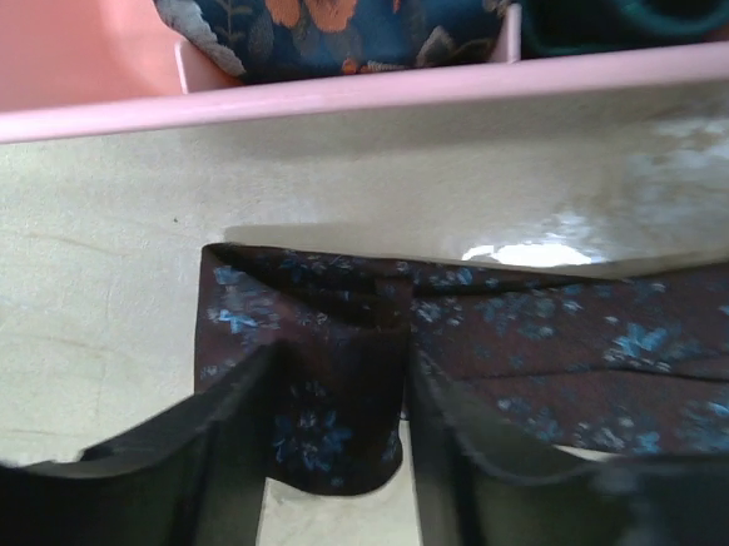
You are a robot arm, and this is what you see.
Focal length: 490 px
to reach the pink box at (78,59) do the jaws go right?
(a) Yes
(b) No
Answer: b
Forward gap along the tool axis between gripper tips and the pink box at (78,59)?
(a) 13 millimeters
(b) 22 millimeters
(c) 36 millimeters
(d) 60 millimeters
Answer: d
